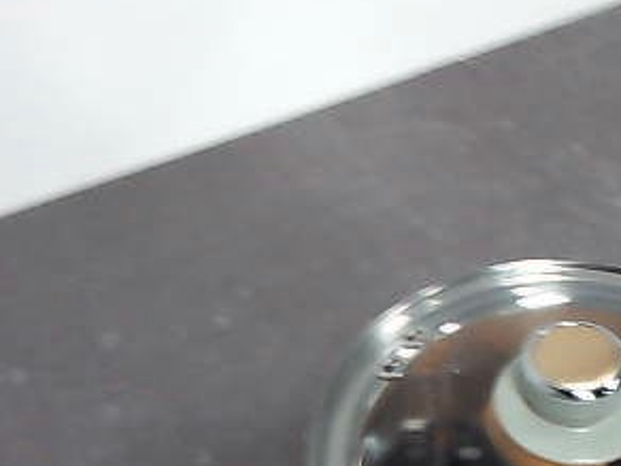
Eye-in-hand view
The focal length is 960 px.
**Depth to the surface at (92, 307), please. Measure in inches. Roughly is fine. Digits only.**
30

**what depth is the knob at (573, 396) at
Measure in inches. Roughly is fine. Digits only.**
15

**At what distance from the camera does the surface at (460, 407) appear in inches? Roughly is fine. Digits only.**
20

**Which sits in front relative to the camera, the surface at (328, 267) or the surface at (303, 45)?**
surface at (328, 267)

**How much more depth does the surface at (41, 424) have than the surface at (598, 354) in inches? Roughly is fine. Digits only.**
11

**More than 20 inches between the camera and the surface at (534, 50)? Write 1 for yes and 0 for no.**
1

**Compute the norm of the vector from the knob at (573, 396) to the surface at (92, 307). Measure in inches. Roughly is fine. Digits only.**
18

